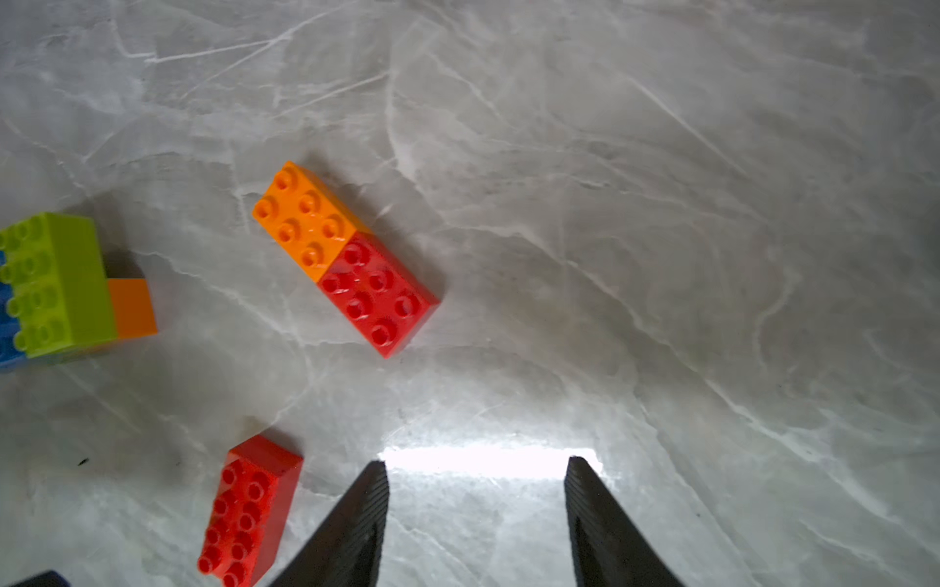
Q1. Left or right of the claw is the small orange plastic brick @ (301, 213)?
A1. left

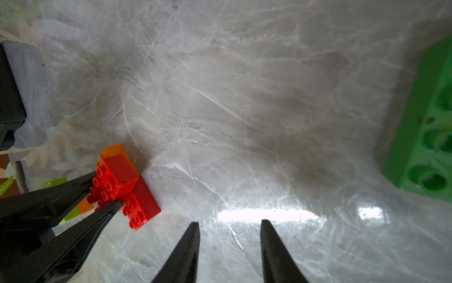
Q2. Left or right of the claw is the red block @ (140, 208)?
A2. left

